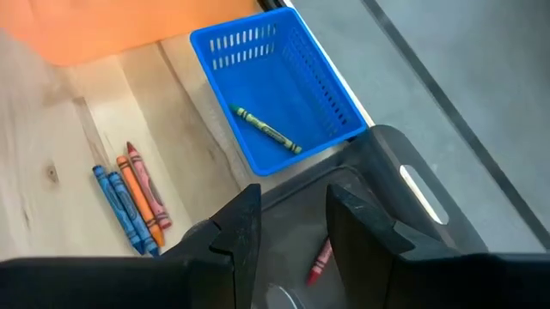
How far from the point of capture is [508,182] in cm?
131.3

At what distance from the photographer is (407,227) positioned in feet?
0.237

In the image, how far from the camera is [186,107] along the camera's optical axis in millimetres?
294

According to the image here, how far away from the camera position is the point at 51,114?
26.9cm

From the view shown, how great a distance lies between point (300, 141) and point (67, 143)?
0.741ft

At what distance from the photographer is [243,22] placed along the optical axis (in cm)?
27.2

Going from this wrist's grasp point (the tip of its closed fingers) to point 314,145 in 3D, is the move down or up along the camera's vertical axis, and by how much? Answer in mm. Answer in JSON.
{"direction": "up", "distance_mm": 26}

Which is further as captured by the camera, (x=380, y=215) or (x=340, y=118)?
(x=340, y=118)

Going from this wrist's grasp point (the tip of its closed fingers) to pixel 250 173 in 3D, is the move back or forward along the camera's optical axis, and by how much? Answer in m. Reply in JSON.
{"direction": "forward", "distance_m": 0.171}

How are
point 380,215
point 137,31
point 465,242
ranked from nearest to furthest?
point 380,215, point 465,242, point 137,31

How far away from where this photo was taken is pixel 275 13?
28.0cm

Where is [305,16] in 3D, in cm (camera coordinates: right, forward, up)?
(16.7, 147.4, 71.9)

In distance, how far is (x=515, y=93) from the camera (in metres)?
1.518

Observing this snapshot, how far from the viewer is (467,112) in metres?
1.427

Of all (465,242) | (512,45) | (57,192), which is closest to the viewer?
(465,242)

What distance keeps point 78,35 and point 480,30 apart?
2093 millimetres

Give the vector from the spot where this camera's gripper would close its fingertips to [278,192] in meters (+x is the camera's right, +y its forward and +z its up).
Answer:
(-0.006, 0.167, -0.021)

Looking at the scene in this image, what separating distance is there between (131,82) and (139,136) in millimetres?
62

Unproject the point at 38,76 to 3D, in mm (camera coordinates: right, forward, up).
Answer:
(-238, 280, 76)

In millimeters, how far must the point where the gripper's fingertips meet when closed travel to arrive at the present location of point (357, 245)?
35

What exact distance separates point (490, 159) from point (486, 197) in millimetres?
207

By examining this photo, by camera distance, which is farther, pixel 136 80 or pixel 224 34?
pixel 136 80

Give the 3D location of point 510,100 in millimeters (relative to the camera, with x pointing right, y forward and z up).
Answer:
(1281, 1496, 279)

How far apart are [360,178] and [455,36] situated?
5.817 ft

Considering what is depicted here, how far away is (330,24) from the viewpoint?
148.6cm

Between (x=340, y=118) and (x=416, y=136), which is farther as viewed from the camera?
(x=416, y=136)

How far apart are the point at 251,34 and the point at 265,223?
192 mm
